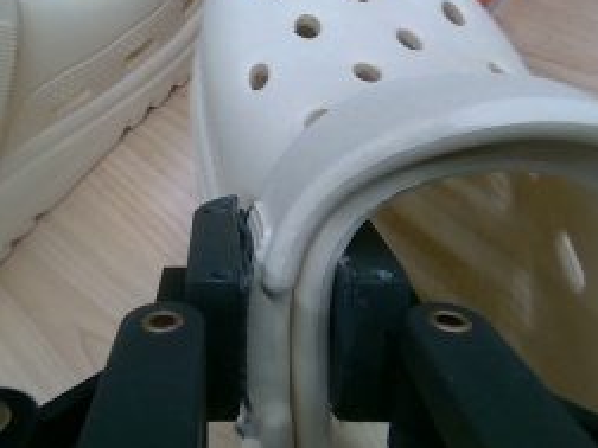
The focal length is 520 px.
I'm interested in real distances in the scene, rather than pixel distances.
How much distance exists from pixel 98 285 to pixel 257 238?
0.147 m

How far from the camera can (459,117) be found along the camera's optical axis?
7.9 cm

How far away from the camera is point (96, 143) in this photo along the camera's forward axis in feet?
0.736

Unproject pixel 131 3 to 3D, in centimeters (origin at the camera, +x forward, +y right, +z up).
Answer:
(20.2, -6.9, 9.1)

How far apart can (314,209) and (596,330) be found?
87 mm

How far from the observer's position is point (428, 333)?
0.071m

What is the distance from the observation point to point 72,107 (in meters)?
0.205

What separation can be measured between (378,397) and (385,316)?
0.044 feet

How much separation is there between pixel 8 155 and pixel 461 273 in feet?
0.579

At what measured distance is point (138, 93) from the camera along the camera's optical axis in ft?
0.750

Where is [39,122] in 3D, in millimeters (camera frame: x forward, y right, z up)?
(195, -105, 41)

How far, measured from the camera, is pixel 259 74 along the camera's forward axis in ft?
0.422

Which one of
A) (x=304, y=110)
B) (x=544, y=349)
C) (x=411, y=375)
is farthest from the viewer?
(x=544, y=349)

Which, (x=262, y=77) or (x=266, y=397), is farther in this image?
(x=262, y=77)

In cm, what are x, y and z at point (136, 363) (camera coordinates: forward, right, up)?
(6.2, -2.0, -1.7)

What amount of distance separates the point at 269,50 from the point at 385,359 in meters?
0.082

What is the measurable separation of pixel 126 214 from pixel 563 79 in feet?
0.641

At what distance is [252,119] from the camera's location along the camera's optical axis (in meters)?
0.116

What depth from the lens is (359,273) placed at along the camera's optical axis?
0.078 m

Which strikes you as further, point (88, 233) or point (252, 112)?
point (88, 233)

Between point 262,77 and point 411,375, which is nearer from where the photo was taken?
point 411,375

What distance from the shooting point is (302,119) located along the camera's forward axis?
10.9 centimetres

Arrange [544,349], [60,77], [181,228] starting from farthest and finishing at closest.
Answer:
[181,228], [60,77], [544,349]
